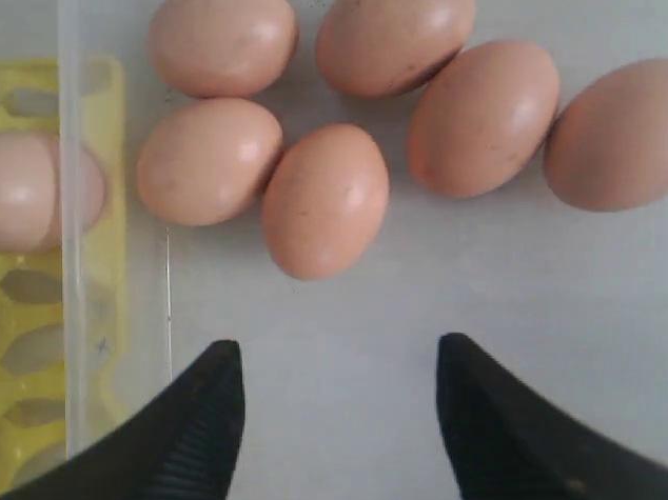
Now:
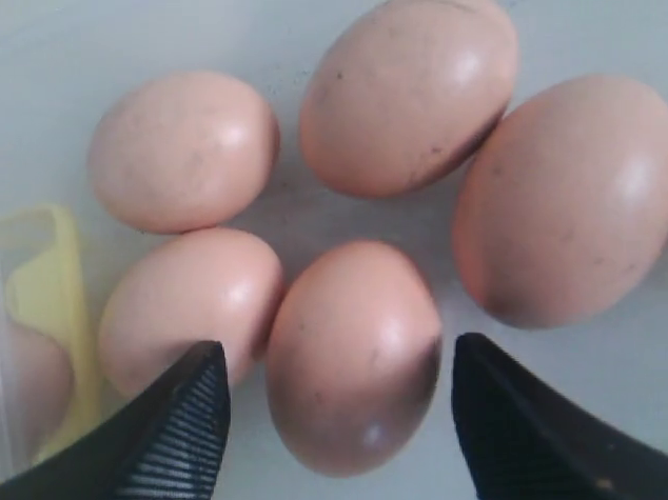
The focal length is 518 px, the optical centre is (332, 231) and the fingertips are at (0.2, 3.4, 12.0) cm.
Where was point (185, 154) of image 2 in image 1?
[236, 34]
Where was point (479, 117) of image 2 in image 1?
[443, 51]
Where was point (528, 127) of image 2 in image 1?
[471, 63]
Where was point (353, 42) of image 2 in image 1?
out of view
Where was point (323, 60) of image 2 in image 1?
out of view
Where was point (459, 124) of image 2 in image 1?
[429, 53]
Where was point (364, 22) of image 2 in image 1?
out of view
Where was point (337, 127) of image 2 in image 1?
[348, 39]
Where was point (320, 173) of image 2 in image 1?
[327, 71]
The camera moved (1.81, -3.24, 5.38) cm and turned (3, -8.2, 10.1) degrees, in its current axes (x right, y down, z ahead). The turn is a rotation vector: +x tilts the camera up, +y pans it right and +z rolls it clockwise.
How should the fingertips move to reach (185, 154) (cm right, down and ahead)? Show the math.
Same point in image 1: (236, 34)
Lens distortion: small
With the camera's turn undone = (236, 34) rotated by (-3, 8.2, -10.1) degrees = (283, 81)
Disparity in x = 283 - 185 = 98 px
Pixels from centre = 283 - 332 = -49 px
Depth = (focal length · move right - pixels from centre · move ahead) / disparity = (518 · 1.81 - (-49) · 5.38) / 98 = (937.58 - (-263.62)) / 98 = 1201.2 / 98 = 12.3 cm
Right of the camera = (x - centre x) · depth / focal length = (185 - 332) · 12.3 / 518 = -3.5 cm
Down from the camera = (y - centre y) · depth / focal length = (154 - 231) · 12.3 / 518 = -1.8 cm
Offset = (right, down, depth) - fingertips = (-3.5, -1.8, 12.3) - (0.2, 3.4, 12.0) = (-3.7, -5.2, 0.3) cm
Is that point where the fingertips would close? no
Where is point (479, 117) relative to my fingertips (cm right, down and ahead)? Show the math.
Same point in image 1: (443, 51)
Lens distortion: small
With the camera's turn undone = (443, 51) rotated by (-3, 8.2, -10.1) degrees = (488, 51)
Disparity in y = 51 - 117 = -66 px
Pixels from centre = 51 - 231 = -180 px
Depth = (focal length · move down - pixels from centre · move ahead) / disparity = (518 · (-3.24) - (-180) · 5.38) / (-66) = (-1678.32 - (-968.4)) / (-66) = -709.92 / (-66) = 10.8 cm
Right of the camera = (x - centre x) · depth / focal length = (479 - 332) · 10.8 / 518 = 3.1 cm
Down from the camera = (y - centre y) · depth / focal length = (117 - 231) · 10.8 / 518 = -2.4 cm
Offset = (right, down, depth) - fingertips = (3.1, -2.4, 10.8) - (0.2, 3.4, 12.0) = (2.9, -5.8, -1.2) cm
Is that point where the fingertips would close? no
